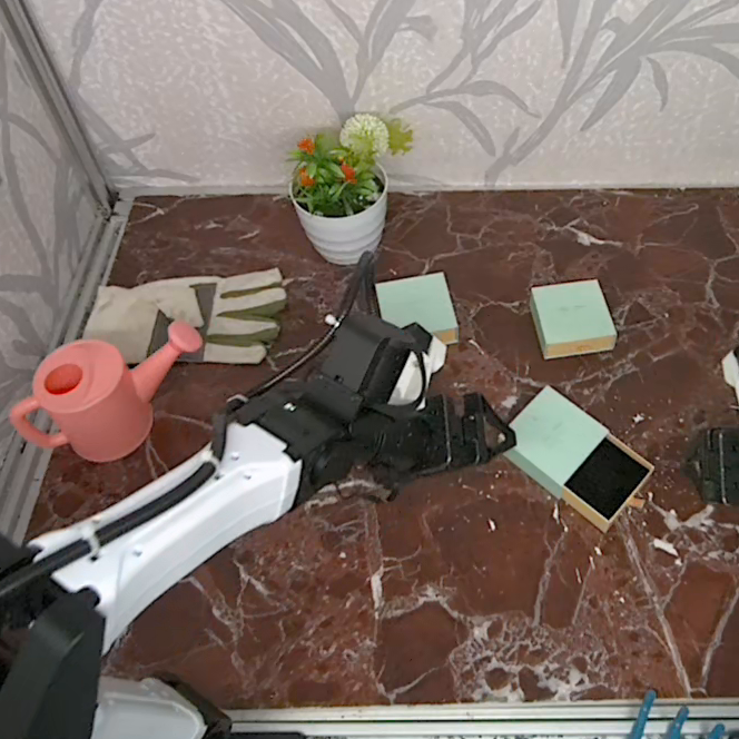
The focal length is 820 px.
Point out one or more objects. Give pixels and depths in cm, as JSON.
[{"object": "mint jewelry box", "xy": [573, 319], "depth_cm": 105.5}, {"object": "pink watering can", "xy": [87, 398], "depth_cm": 87.9}, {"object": "beige gardening gloves", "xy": [236, 316], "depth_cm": 108.4}, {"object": "potted plant white pot", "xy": [356, 237], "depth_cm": 110.0}]
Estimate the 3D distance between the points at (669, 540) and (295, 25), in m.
0.772
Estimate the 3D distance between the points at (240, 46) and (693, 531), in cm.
81.7
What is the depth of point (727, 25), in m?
1.063
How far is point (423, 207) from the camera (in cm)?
122.3
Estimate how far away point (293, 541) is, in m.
0.897
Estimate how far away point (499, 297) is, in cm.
110.5
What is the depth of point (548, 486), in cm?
92.4
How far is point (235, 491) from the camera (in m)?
0.543
